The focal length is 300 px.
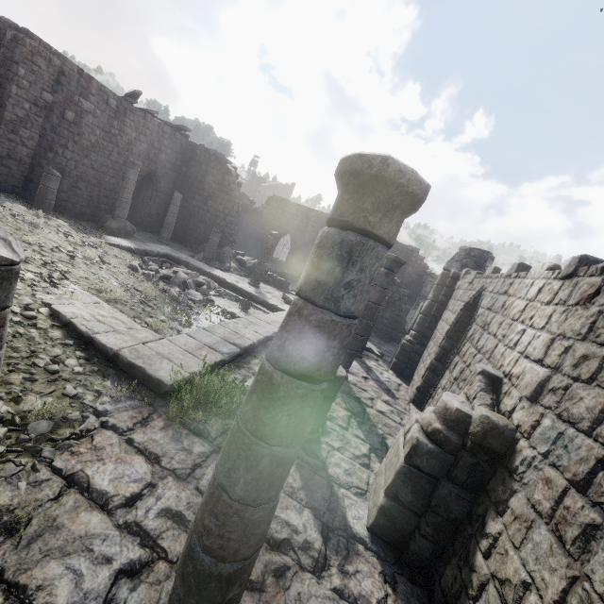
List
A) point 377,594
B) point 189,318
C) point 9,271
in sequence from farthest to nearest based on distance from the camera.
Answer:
point 189,318 > point 377,594 > point 9,271

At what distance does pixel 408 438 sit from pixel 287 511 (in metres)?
2.01

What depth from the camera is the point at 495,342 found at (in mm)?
5559

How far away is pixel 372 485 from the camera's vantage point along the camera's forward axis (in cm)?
517

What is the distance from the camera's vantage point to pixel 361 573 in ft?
12.3

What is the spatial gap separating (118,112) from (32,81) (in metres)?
4.27

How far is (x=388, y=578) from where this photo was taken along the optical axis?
382 centimetres

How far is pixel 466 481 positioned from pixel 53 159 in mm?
19908

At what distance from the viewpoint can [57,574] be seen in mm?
2592

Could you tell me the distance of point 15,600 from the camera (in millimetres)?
2352

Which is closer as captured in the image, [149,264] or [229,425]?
[229,425]

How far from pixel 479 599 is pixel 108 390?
542 centimetres

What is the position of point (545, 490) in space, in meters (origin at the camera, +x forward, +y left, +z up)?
(2.79, -2.24, -1.74)

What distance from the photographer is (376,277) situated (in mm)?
1977

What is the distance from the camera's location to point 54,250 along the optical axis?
28.3 feet

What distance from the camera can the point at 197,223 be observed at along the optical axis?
2161 cm

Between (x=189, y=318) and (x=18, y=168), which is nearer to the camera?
(x=189, y=318)

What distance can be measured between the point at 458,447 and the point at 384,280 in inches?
204

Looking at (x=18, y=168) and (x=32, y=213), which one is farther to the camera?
(x=18, y=168)

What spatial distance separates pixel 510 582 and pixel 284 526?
244 cm

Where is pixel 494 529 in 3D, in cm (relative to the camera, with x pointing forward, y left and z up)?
(319, -203, -241)

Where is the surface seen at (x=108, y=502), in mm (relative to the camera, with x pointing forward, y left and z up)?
(3303, 2121, -2193)

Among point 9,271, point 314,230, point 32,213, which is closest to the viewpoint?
point 9,271
